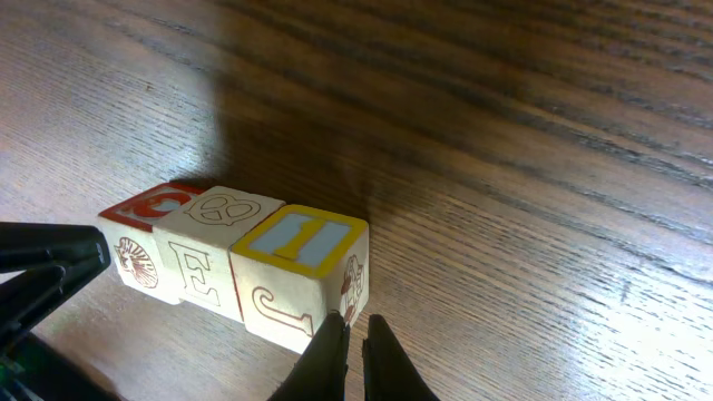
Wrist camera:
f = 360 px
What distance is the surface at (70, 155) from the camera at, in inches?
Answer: 6.8 in
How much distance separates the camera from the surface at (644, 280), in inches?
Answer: 3.3 in
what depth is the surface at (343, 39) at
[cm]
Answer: 9.0 cm
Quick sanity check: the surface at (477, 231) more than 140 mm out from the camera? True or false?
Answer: False
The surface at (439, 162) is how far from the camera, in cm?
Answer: 9.3 cm
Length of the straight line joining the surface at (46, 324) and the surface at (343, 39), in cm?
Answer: 37.7 cm
